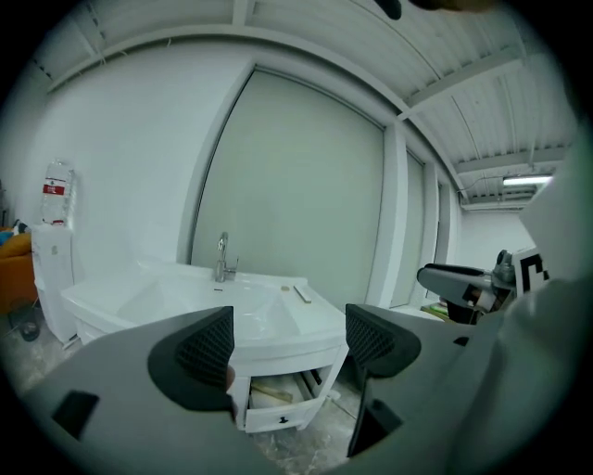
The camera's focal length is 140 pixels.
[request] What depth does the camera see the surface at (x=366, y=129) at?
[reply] roughly 119.1cm
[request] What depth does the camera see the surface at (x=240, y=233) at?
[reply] roughly 86.8cm
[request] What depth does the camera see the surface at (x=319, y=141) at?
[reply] roughly 101.3cm
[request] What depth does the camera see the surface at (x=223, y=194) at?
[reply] roughly 82.0cm
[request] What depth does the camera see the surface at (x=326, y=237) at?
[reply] roughly 107.4cm
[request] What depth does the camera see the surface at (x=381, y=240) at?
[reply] roughly 124.4cm
